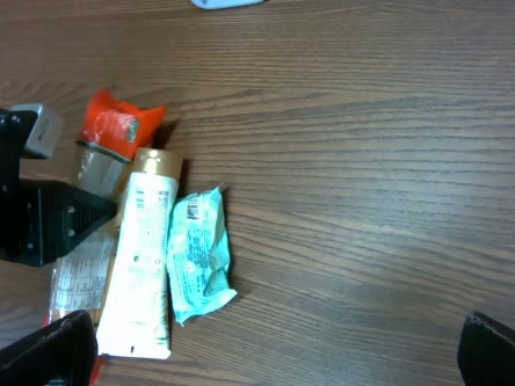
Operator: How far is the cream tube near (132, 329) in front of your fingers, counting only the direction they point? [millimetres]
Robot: 212 mm
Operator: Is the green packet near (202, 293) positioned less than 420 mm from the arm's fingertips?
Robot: yep
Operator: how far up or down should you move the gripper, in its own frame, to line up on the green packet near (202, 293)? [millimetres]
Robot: down by 154 mm
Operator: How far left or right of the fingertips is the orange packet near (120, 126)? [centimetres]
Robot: left by 16.1 cm
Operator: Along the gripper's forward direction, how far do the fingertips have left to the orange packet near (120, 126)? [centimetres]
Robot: 30.6 cm
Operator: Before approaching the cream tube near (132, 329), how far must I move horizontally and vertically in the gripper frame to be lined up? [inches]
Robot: left by 5.7 in, then down by 8.2 in
